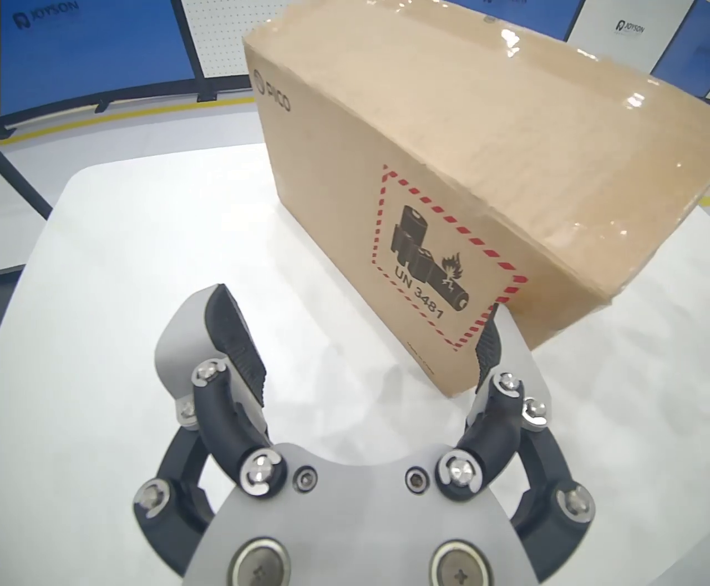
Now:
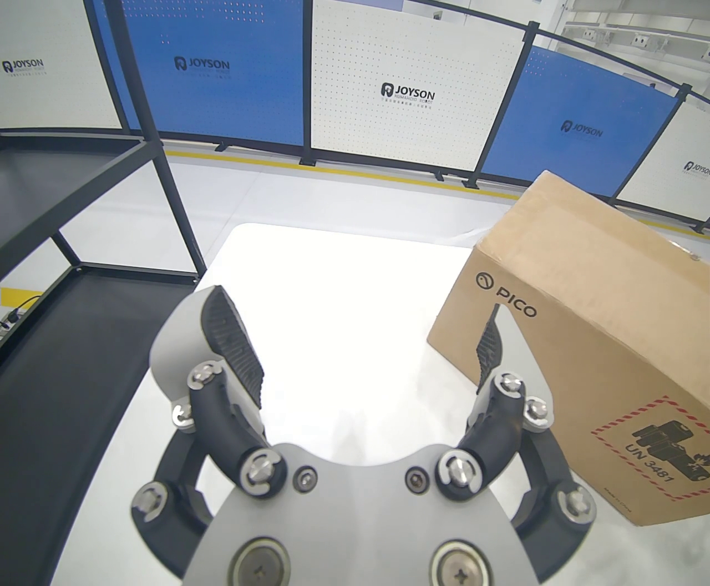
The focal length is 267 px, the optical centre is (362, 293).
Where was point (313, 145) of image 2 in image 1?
[206, 74]
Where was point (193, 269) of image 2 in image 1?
hidden
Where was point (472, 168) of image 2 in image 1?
hidden
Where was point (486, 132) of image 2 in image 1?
hidden
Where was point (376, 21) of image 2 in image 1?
out of view
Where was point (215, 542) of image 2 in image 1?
on the gripper
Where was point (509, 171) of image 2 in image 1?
hidden
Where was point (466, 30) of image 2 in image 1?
out of view
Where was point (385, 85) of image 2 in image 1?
out of view
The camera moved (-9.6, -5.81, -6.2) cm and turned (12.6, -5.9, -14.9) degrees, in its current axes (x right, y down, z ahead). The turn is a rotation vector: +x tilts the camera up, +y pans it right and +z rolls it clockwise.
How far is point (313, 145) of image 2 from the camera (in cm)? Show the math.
In image 1: (206, 74)
Lens distortion: too large to triangulate
Depth by eye ≈ 222.2 cm
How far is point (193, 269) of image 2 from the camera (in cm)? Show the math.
In image 1: hidden, so can't triangulate
Depth by eye ≈ 126.2 cm
